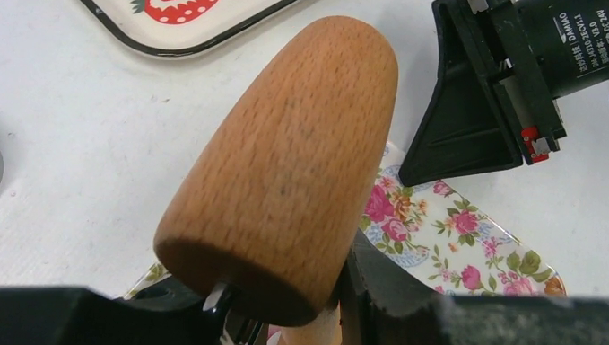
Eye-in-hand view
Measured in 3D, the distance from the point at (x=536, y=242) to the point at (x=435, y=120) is 13.1 cm.
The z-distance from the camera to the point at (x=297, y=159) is 7.1 cm.
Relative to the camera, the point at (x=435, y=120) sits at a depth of 22.6 cm.
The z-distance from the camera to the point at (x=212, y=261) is 6.9 cm.
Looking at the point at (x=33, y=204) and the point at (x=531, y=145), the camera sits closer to the point at (x=531, y=145).
